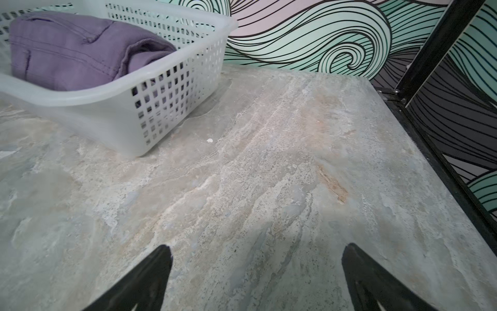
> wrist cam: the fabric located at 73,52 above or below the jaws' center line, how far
up: 9.6 centimeters
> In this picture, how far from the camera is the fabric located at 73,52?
approx. 20.3 centimeters
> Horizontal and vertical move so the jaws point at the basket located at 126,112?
left: 12.0 centimeters, up: 4.7 centimeters
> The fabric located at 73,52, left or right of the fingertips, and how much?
left: 21.0 centimeters
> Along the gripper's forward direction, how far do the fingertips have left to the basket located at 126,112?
approx. 10.1 centimeters
